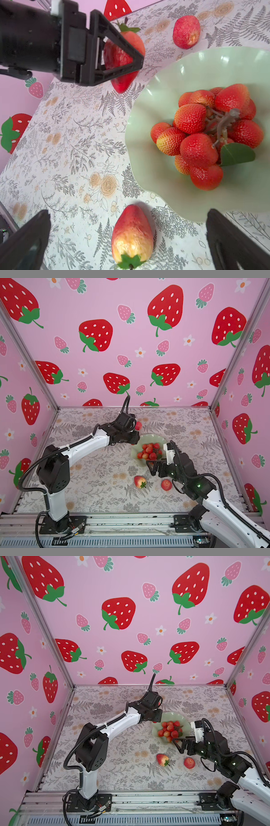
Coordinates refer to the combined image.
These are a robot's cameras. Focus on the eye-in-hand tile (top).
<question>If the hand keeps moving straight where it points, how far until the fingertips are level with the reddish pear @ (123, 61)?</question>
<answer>13 cm</answer>
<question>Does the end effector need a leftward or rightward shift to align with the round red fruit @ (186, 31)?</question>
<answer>Right</answer>
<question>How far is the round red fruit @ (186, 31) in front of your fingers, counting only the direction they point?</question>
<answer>30 cm</answer>
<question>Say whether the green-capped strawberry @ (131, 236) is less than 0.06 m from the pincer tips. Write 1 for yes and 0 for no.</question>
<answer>0</answer>
